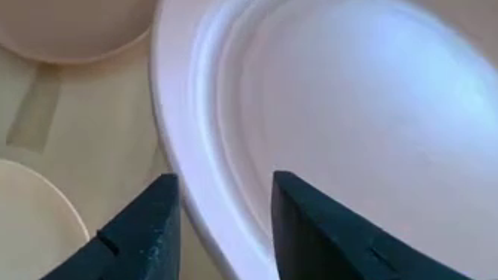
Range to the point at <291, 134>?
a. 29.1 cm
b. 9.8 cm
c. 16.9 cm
c
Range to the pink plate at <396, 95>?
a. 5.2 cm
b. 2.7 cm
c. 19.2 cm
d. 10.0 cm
c
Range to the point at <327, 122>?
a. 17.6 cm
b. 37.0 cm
a
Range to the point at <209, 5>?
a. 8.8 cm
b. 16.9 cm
b
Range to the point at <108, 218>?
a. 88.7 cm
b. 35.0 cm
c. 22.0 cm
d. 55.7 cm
b
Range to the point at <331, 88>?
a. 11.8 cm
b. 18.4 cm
b
